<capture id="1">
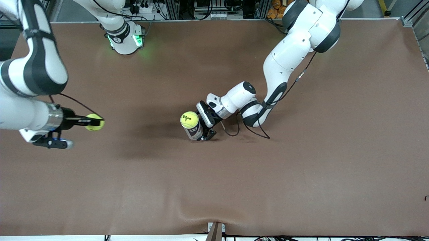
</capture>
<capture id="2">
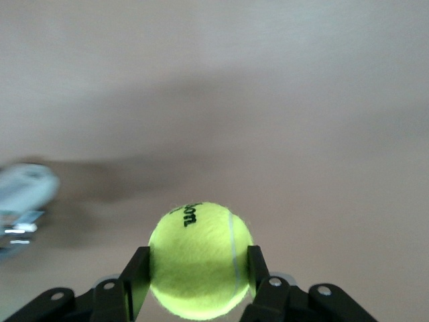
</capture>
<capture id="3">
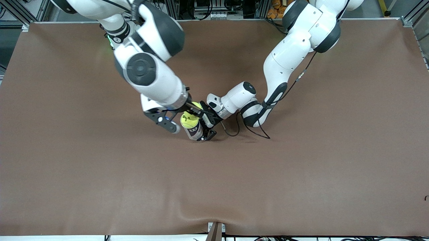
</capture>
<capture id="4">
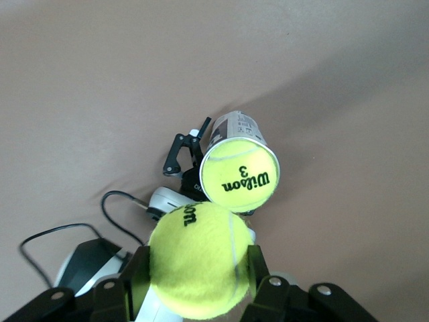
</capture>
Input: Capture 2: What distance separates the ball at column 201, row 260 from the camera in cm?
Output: About 13.5 centimeters
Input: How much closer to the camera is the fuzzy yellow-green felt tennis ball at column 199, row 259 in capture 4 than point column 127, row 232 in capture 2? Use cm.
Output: 35.9 centimeters
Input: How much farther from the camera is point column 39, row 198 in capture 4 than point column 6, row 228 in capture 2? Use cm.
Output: 12.4 centimeters
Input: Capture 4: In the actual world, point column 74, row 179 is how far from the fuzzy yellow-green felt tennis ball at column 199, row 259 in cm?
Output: About 42.9 centimeters
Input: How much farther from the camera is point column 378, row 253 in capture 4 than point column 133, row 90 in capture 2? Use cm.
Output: 11.0 centimeters
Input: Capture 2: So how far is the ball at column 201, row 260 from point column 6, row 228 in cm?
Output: About 38.6 centimeters
